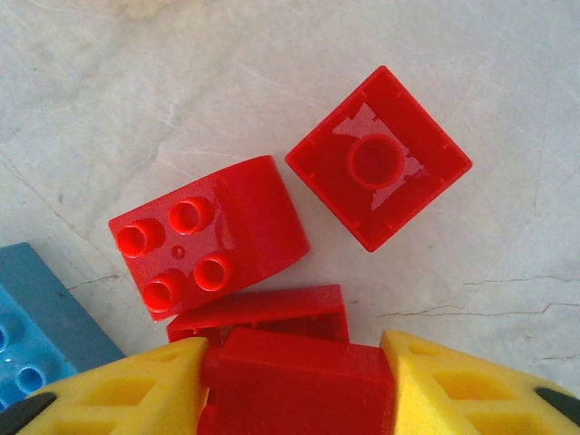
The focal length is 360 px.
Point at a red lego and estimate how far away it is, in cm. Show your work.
Location: (377, 160)
Edge pixels: (327, 205), (428, 114)
Apparent size = sqrt((428 - 327)^2 + (205 - 114)^2) = 136 px
True size: about 3.1 cm
Distance from the camera = focal length * true size / apparent size = 360 * 3.1 / 136 = 8.2 cm
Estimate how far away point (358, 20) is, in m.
0.102
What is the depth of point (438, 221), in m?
0.107
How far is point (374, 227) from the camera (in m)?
0.086
